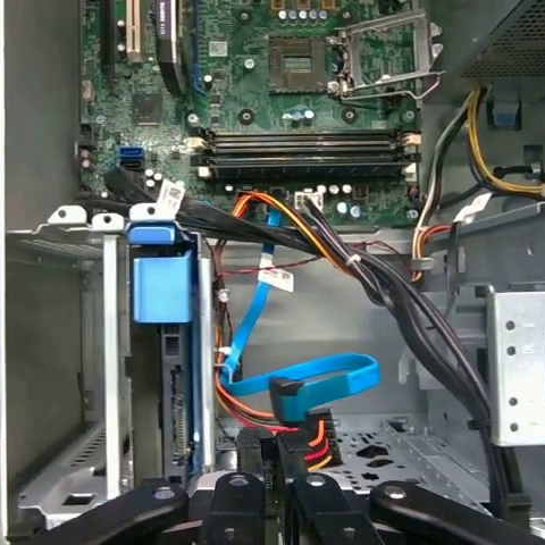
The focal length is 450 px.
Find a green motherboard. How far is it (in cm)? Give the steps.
Position in the image: (259, 61)
Opposite edges: (82, 114), (417, 114)
Span in pixels = 417 - 82 = 335 px
Physical span ≈ 24.3 cm
Depth = focal length × physical span / span in pixels = 450 × 24.3 / 335 = 32.6 cm
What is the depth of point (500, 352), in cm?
17.7
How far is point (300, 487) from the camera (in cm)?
11.3
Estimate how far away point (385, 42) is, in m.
0.327
